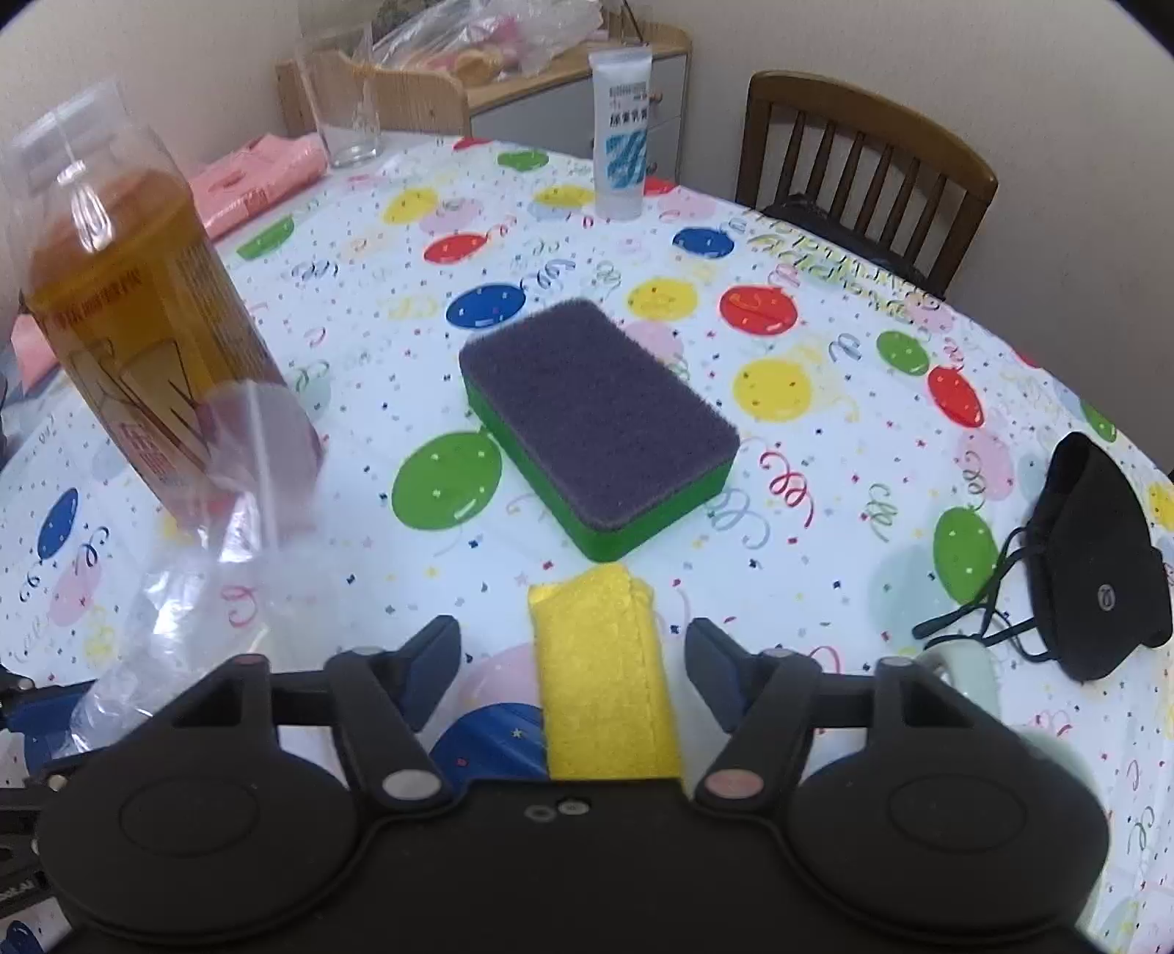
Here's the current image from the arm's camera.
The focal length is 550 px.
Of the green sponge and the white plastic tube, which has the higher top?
The white plastic tube.

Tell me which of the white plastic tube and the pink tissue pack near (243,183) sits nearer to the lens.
The white plastic tube.

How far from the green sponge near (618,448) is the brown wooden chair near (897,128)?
87 centimetres.

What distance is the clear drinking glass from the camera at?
36 centimetres.

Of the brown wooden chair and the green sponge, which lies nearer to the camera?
The green sponge.

